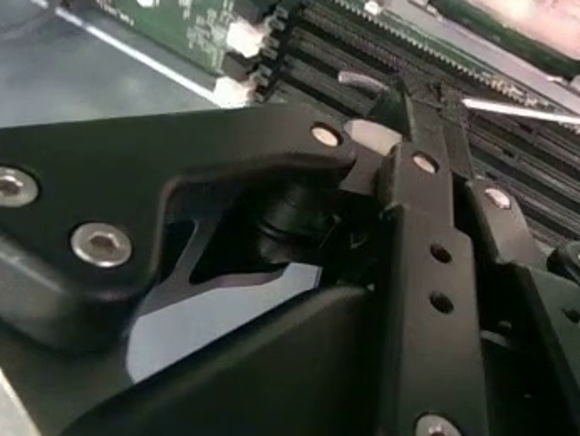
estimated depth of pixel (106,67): 0.208m.
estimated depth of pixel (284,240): 0.110m.
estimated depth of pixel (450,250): 0.093m.
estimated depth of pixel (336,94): 0.192m.
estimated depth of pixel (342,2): 0.173m.
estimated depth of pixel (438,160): 0.121m.
